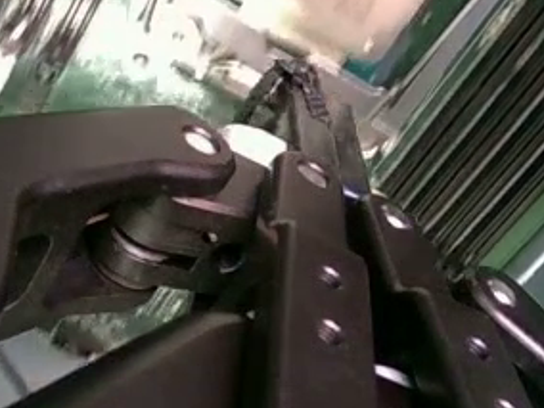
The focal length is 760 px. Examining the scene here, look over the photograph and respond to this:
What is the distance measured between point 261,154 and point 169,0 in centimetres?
6.0

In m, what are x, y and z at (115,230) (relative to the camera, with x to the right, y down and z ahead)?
(-0.023, 0.004, 0.114)

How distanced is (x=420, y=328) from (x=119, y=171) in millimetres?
45

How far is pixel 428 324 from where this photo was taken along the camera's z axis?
0.102m

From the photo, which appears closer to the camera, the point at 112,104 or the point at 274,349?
the point at 274,349

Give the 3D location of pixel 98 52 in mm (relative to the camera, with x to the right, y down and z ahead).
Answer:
(-44, -38, 189)

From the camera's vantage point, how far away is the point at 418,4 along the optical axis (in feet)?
0.586

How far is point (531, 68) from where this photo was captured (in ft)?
0.626

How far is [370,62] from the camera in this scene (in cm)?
18.8

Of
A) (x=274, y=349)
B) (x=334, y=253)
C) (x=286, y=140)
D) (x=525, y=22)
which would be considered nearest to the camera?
(x=274, y=349)

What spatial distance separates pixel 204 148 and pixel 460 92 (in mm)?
95

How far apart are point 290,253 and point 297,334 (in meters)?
0.017

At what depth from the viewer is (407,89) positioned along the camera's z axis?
0.632ft

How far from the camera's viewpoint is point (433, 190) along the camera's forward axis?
20.8 centimetres

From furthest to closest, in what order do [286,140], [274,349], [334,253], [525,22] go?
1. [525,22]
2. [286,140]
3. [334,253]
4. [274,349]

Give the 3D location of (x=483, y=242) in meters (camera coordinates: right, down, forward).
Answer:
(0.059, 0.011, 0.216)

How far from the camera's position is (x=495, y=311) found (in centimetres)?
12.1

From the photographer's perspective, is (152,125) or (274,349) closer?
(274,349)

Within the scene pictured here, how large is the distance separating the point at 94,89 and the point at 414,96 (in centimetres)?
8.2

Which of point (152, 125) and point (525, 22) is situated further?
point (525, 22)

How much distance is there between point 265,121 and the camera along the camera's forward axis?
0.167 m

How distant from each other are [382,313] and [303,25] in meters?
0.090

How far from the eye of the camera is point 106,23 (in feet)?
0.604
